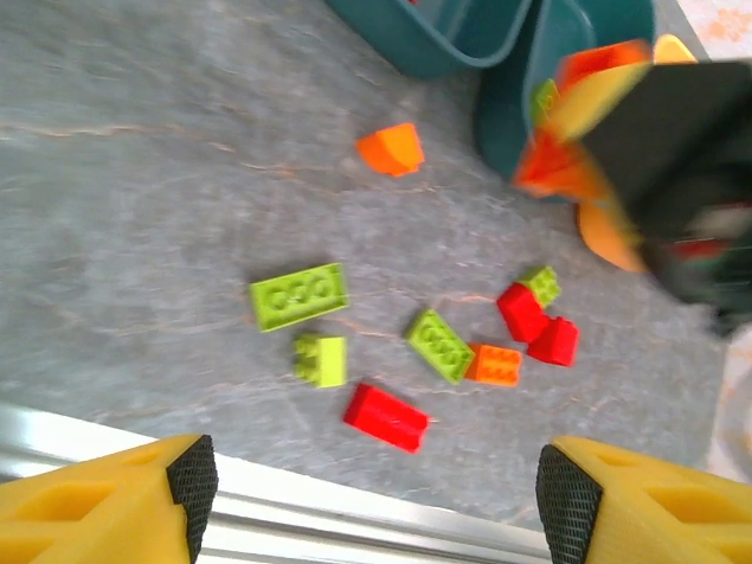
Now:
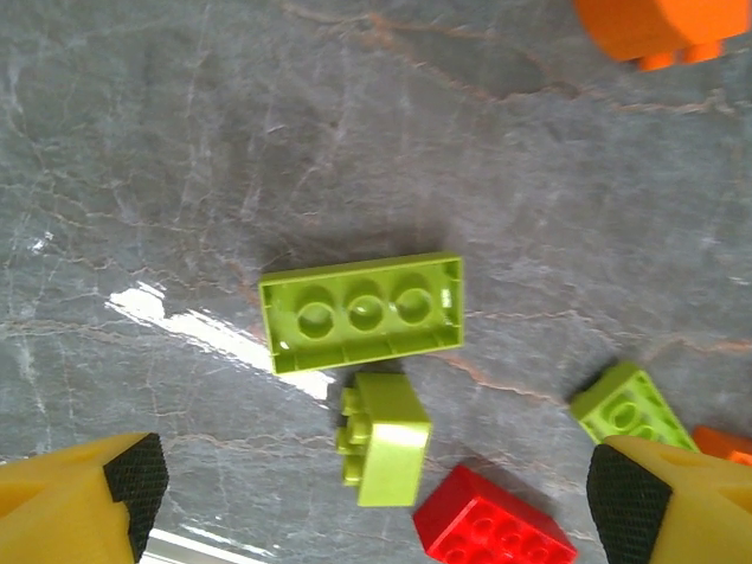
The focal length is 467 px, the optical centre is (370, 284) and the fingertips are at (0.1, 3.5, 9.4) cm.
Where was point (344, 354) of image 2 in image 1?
[293, 319]
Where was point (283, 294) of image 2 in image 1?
[261, 291]
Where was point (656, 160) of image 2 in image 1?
[409, 213]
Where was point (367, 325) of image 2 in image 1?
[302, 302]
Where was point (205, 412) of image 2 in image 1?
[225, 368]
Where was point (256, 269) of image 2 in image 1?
[244, 284]
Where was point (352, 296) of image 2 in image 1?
[292, 288]
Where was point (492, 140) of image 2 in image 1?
[338, 211]
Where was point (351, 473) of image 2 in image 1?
[313, 373]
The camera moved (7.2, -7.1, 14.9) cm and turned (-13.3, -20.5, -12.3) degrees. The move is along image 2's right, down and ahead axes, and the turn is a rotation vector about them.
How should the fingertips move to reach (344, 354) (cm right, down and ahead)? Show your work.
Same point in image 1: (293, 319)
Lens distortion: small
With the camera's turn undone = (293, 319) rotated by (13.3, 20.5, 12.3) degrees = (468, 210)
Disparity in y = 210 − 354 = -144 px
Pixels from centre = 210 − 284 = -74 px
Depth = (focal length × move down − pixels from centre × move ahead) / disparity = (467 × (-7.1) − (-74) × 14.9) / (-144) = (-3315.7 − (-1102.6)) / (-144) = -2213.1 / (-144) = 15.4 cm
Right of the camera = (x − centre x) × depth / focal length = (344 − 370) × 15.4 / 467 = -0.9 cm
Down from the camera = (y − centre y) × depth / focal length = (354 − 284) × 15.4 / 467 = 2.3 cm
From the fingertips = (right, down, depth) − fingertips = (-0.9, 2.3, 15.4) − (0.1, 3.5, 9.4) = (-1.0, -1.2, 6.0) cm
Between the fingers? no
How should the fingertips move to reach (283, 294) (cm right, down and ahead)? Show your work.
Same point in image 1: (261, 291)
Lens distortion: small
With the camera's turn undone = (261, 291) rotated by (13.3, 20.5, 12.3) degrees = (442, 176)
Disparity in x = 442 − 283 = 159 px
Pixels from centre = 442 − 370 = 72 px
Depth = (focal length × move right − pixels from centre × move ahead) / disparity = (467 × 7.2 − 72 × 14.9) / 159 = (3362.4 − 1072.8) / 159 = 2289.6 / 159 = 14.4 cm
Right of the camera = (x − centre x) × depth / focal length = (283 − 370) × 14.4 / 467 = -2.7 cm
Down from the camera = (y − centre y) × depth / focal length = (294 − 284) × 14.4 / 467 = 0.3 cm
From the fingertips = (right, down, depth) − fingertips = (-2.7, 0.3, 14.4) − (0.1, 3.5, 9.4) = (-2.8, -3.2, 5.0) cm
Between the fingers? no
